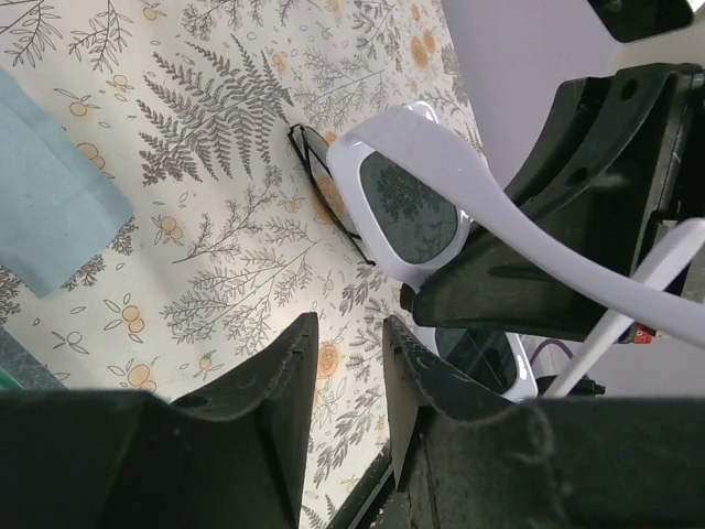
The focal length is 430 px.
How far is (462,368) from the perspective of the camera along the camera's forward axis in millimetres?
192

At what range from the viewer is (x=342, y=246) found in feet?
1.306

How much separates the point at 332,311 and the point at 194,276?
0.132 meters

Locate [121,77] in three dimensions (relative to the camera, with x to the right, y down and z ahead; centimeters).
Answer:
(-14.3, -11.7, 26.2)

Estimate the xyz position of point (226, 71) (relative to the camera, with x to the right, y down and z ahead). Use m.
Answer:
(-0.096, -0.148, 0.320)

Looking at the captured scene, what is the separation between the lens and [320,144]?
0.383 m

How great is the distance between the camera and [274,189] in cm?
34.5

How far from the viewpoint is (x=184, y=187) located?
0.938 feet

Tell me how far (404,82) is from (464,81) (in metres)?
0.174

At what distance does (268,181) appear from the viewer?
34.0cm

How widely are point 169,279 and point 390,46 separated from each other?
0.380m

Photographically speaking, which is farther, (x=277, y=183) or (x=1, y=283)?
(x=277, y=183)

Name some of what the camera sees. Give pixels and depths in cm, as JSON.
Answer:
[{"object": "light blue cloth", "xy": [50, 208], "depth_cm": 22.6}]

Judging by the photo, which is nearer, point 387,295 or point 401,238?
point 401,238

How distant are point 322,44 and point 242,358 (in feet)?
0.975

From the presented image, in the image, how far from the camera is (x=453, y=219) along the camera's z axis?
0.172m

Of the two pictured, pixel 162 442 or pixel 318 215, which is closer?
pixel 162 442

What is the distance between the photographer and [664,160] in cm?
14.5
